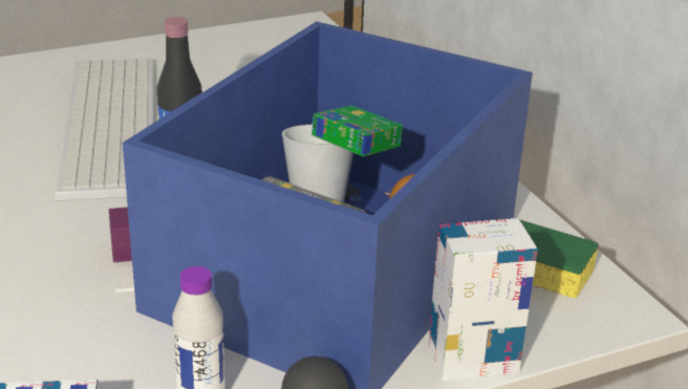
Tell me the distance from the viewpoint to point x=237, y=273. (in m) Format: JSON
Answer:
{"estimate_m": 1.114}
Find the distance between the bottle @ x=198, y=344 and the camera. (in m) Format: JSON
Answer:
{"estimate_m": 1.039}
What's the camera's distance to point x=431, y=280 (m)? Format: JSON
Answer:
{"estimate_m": 1.175}
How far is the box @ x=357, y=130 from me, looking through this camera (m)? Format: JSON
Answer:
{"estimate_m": 1.215}
